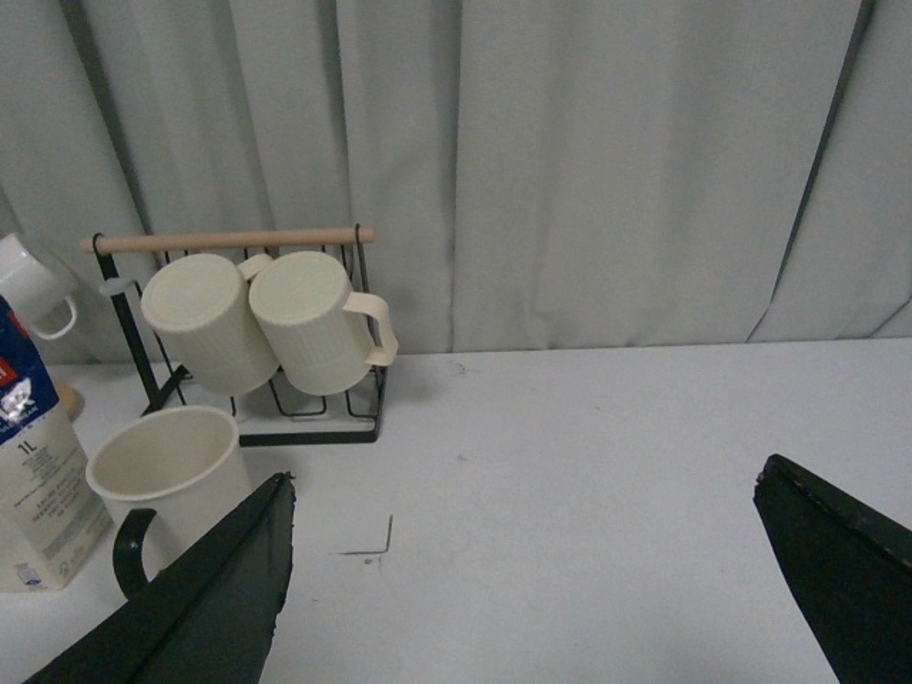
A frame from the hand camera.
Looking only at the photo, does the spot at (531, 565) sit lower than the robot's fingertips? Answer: yes
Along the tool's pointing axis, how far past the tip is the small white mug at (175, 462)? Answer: approx. 244 millimetres
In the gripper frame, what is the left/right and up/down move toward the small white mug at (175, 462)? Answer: left by 217 millimetres, down by 213 millimetres
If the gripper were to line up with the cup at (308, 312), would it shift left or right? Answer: left
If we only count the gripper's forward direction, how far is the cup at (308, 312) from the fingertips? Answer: approx. 291 millimetres
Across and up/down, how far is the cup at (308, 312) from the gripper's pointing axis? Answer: left by 116 millimetres, down by 112 millimetres
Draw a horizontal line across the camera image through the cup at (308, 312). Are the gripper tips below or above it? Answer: below
